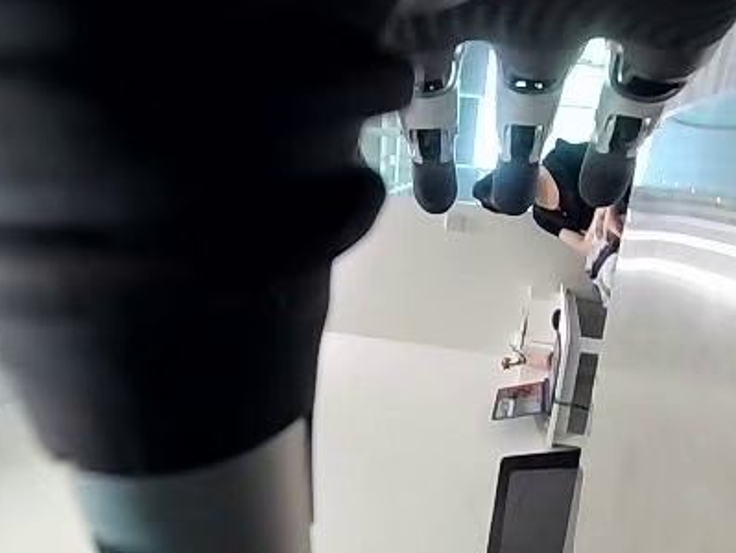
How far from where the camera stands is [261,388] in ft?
0.210

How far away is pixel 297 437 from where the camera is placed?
0.071 metres

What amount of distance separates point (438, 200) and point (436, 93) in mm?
40

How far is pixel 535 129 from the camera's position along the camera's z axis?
6.06 inches

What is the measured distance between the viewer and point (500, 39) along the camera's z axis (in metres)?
0.092

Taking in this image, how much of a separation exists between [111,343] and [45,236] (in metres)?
0.011

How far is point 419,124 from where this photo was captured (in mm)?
156

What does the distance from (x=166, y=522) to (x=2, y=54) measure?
1.94 inches

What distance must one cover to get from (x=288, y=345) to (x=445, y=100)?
0.348ft

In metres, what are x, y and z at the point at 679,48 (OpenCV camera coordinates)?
(0.054, -0.040, 0.094)

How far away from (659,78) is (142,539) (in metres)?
0.123

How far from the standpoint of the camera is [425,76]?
0.438 feet

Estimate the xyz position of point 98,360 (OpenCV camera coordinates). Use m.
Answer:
(-0.026, 0.008, 0.058)

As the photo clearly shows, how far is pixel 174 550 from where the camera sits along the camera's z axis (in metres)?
0.067

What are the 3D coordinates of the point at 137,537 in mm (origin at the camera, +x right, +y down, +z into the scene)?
(-27, 31, 67)

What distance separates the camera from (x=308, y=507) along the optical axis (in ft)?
0.253

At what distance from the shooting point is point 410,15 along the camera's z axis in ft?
0.226

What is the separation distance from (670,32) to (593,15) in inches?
0.59
